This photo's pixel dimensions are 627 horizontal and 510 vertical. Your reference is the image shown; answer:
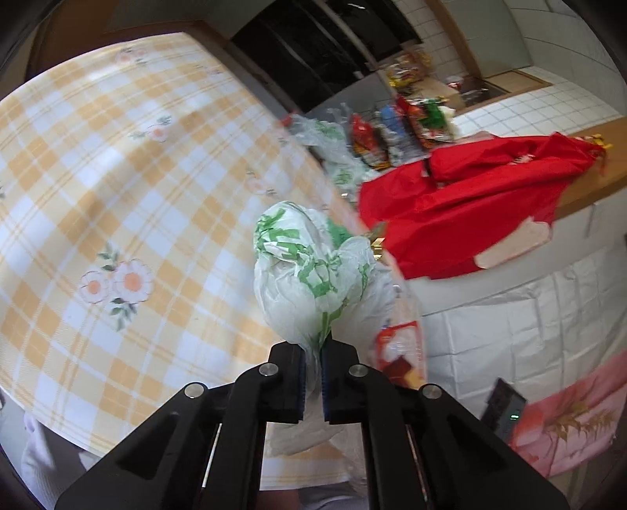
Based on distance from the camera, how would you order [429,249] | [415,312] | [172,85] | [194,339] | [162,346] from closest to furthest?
1. [162,346]
2. [194,339]
3. [172,85]
4. [429,249]
5. [415,312]

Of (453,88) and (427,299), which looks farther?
(453,88)

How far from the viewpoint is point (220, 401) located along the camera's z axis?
6.7cm

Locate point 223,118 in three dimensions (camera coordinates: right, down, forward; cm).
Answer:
(-14.1, -22.7, 31.8)

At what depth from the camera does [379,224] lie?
341 millimetres

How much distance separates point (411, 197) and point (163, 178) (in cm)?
68.0

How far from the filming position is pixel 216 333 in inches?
8.65

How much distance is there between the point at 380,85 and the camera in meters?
1.345

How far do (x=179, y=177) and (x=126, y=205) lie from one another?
2.99 inches

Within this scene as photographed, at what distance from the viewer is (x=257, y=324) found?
26.5 cm

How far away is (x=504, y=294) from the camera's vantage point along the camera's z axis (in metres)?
0.765

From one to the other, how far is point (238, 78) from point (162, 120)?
4.852 ft

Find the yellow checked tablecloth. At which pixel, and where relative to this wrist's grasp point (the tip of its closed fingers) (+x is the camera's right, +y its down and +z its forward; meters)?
(118,177), offset (-0.190, -0.117, 0.039)

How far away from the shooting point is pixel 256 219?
31.8cm

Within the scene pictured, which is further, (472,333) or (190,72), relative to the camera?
(472,333)

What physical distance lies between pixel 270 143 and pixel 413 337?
1.508 ft

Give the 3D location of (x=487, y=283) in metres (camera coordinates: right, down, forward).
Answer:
(0.675, 0.086, 0.746)

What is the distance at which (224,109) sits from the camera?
0.327 m
